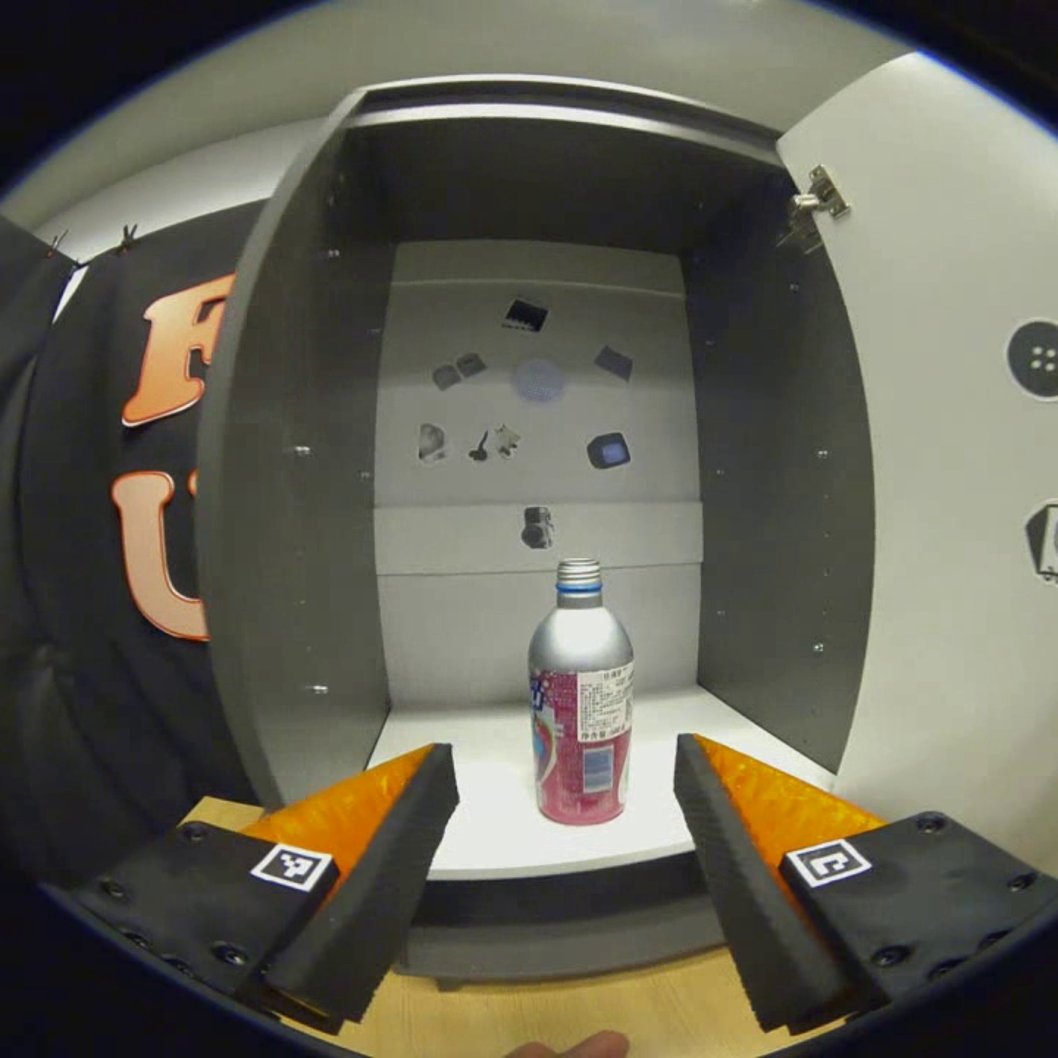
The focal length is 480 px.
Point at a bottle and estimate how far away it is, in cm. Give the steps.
Pixel: (581, 659)
Opposite edges: (531, 692), (631, 692)
Size in the image = 631 - 531 = 100 px
Physical size ≈ 5.6 cm
Distance = focal length × physical size / size in the image = 480 × 5.6 / 100 = 26.9 cm
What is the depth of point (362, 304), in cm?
34.1
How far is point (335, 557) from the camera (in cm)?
32.1
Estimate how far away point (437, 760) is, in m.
0.132
